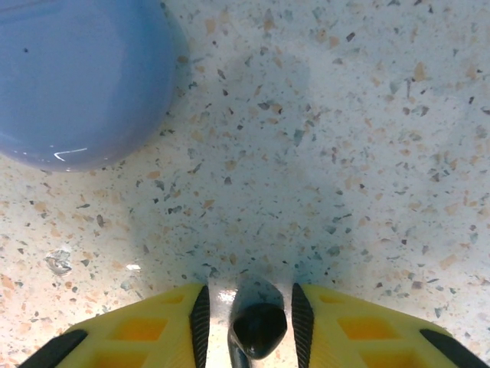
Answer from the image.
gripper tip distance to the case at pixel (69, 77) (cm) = 7.5
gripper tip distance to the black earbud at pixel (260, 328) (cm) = 1.0
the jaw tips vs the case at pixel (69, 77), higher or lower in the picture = lower
